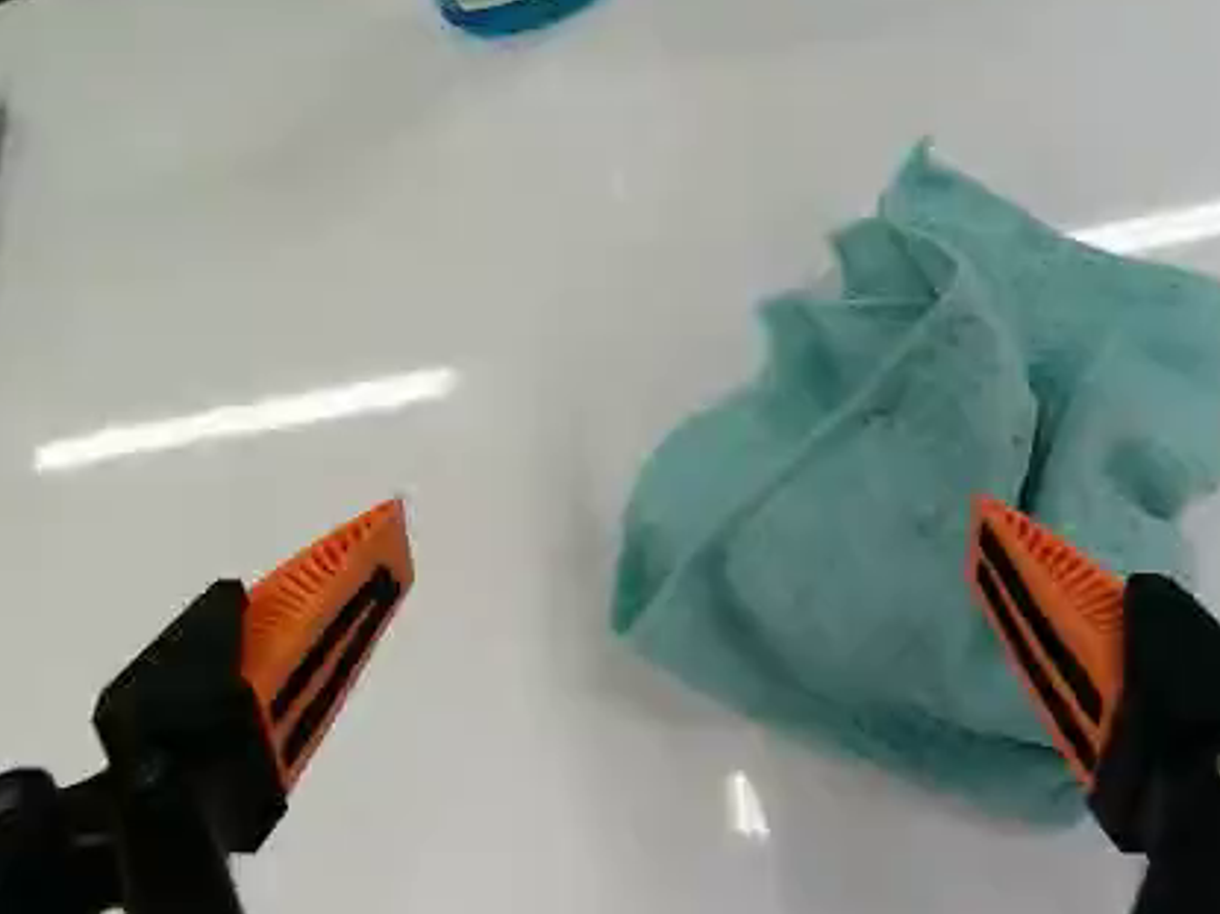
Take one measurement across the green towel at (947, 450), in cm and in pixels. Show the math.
True size ≈ 20.1 cm
Edge pixels: (816, 739), (1049, 228)
Size in pixels = √((1049 − 816)² + (739 − 228)²) = 562 px
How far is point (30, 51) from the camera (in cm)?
45.1
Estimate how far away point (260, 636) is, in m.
0.126
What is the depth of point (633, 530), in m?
0.250
